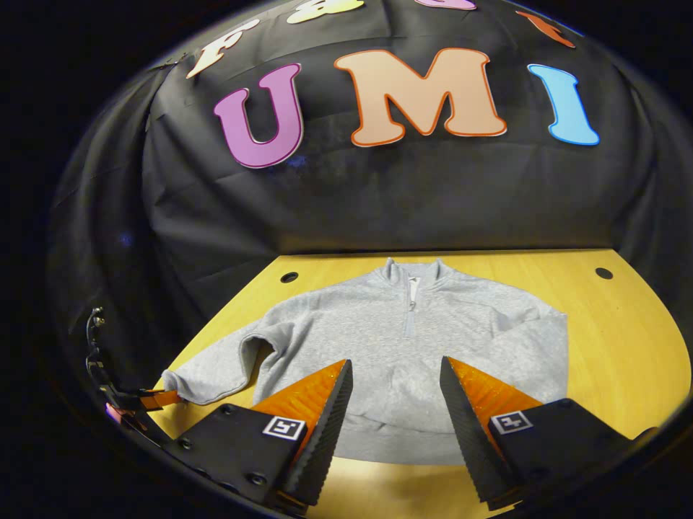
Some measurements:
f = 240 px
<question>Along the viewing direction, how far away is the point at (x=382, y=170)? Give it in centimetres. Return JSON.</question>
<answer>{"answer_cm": 51}</answer>
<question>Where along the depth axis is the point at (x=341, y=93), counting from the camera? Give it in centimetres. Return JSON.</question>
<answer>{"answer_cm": 40}</answer>
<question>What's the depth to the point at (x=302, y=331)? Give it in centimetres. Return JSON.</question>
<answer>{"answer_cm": 44}</answer>
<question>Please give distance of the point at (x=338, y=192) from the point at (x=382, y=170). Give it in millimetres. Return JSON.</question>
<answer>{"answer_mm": 131}</answer>
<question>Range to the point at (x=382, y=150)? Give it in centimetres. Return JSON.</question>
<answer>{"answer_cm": 48}</answer>
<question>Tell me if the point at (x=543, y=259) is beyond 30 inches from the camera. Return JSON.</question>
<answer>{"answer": false}</answer>
